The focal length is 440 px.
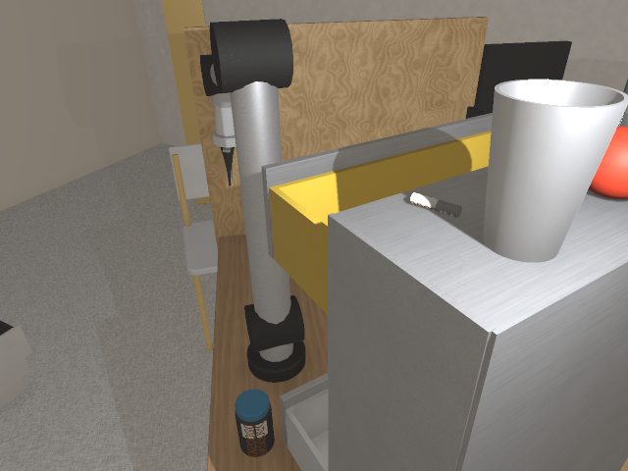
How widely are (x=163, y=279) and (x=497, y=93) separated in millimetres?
2485

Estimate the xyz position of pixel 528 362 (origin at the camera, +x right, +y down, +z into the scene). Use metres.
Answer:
(0.145, 0.086, 0.300)

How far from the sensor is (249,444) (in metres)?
0.732

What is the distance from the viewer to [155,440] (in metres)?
1.664

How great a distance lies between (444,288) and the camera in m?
0.293

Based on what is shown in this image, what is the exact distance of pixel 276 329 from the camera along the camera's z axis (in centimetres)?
84.2

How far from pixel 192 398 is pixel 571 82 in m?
1.833

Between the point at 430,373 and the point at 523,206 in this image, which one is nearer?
the point at 523,206

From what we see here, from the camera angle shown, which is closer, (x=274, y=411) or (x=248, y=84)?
(x=248, y=84)

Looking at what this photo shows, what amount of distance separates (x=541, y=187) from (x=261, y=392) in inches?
23.22

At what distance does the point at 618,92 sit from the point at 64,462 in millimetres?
1933

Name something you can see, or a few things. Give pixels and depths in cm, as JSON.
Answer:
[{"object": "battery", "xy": [436, 204], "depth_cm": 38.0}, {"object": "jar", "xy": [254, 423], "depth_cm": 70.8}, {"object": "cup", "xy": [544, 161], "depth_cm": 27.3}]

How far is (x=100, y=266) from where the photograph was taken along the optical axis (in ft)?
8.737

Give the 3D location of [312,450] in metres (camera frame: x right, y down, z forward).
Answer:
(-0.002, 0.316, 0.650)

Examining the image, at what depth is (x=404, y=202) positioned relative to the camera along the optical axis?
1.320 feet

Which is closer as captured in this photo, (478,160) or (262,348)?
(478,160)

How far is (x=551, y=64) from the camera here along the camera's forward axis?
2398 millimetres

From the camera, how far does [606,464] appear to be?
632 mm
